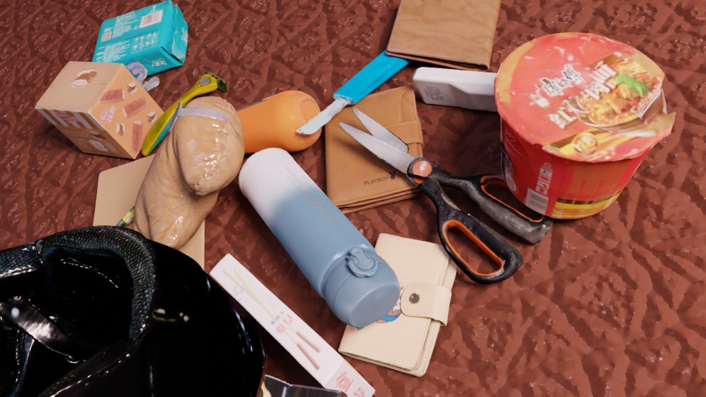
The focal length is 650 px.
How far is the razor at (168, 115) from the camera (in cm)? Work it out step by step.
Opposite edges: (140, 151), (225, 81)
Actual size across the line of sight ≈ 13.5 cm
Size in pixels = √((225 - 140)² + (151 - 81)²) = 110 px
Depth = focal length · actual size / size in pixels = 650 · 13.5 / 110 = 79.8 cm
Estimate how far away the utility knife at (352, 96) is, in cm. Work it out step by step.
Opposite edges: (297, 133), (396, 57)
Actual size across the line of sight ≈ 13.6 cm
Size in pixels = √((396 - 297)² + (133 - 57)²) = 125 px
Depth = focal length · actual size / size in pixels = 650 · 13.6 / 125 = 70.7 cm
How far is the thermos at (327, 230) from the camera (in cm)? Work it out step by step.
Opposite edges: (253, 154), (383, 318)
Actual size across the line of sight ≈ 19.4 cm
Size in pixels = √((383 - 253)² + (318 - 154)²) = 209 px
Depth = focal length · actual size / size in pixels = 650 · 19.4 / 209 = 60.3 cm
